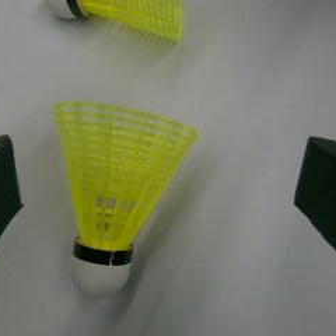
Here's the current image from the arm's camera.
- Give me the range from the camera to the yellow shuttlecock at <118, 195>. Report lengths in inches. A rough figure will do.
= 5
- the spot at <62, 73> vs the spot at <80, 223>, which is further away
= spot at <62, 73>
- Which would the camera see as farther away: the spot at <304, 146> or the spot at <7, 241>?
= spot at <304, 146>
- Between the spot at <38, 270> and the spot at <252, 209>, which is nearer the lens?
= spot at <38, 270>
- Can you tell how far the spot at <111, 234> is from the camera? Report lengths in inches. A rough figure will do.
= 5
